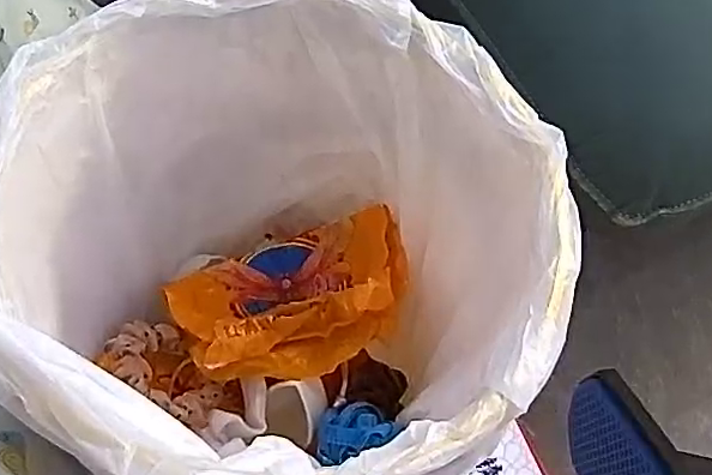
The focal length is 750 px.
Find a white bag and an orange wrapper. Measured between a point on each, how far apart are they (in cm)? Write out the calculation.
White bag: at (197, 118), depth ≈ 40.8 cm
Orange wrapper: at (283, 313), depth ≈ 42.8 cm
Difference across the image ≈ 12.1 cm
Depth difference = 42.8 - 40.8 = 2.0 cm
Distance = √(difference across the image² + depth difference²) = √(12.1² + 2.0²) = 12.3 cm
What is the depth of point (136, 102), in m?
0.376
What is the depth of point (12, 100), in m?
0.303
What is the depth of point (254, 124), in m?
0.422
